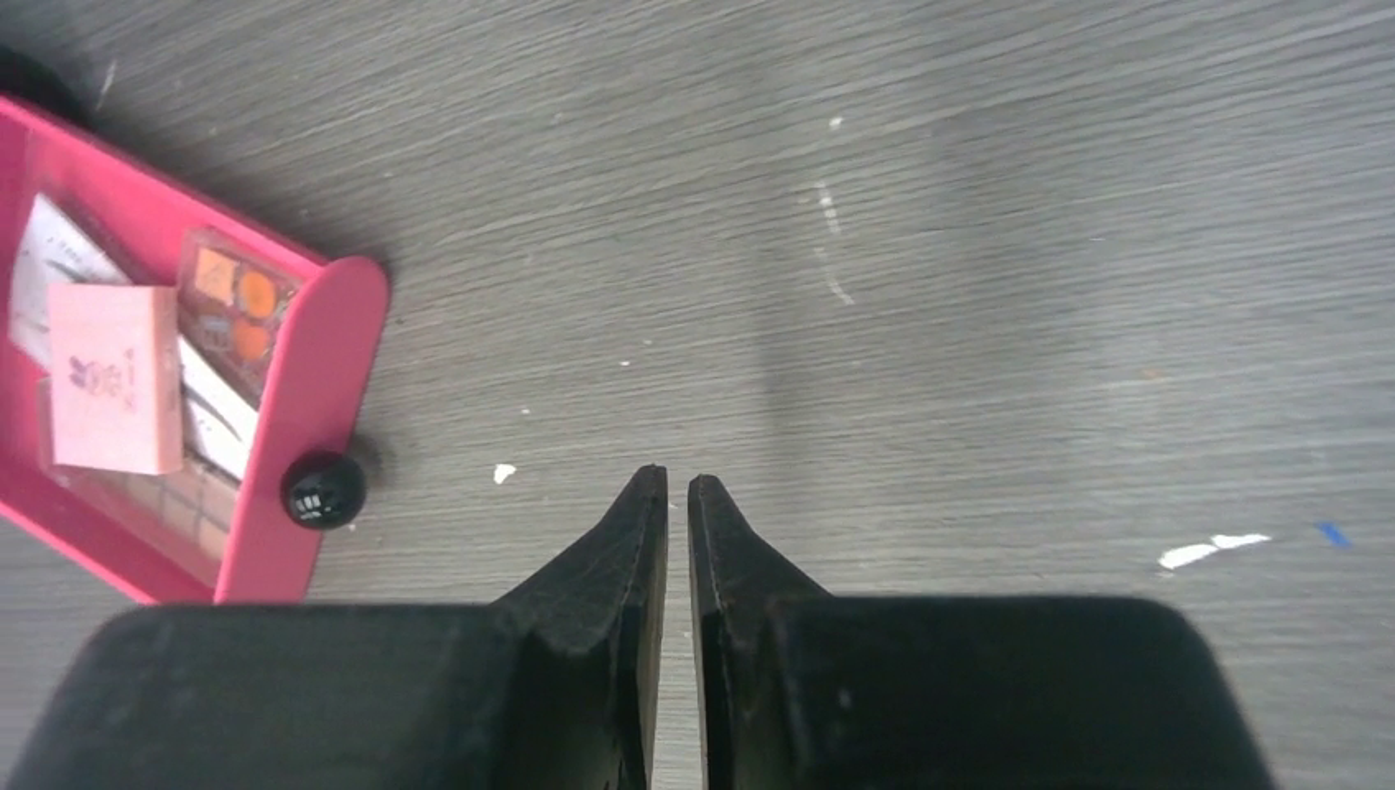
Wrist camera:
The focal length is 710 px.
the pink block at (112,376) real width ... 53 mm
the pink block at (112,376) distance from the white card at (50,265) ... 64 mm
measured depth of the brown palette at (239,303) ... 272 mm
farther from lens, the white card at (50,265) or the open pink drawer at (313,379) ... the white card
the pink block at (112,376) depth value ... 275 mm
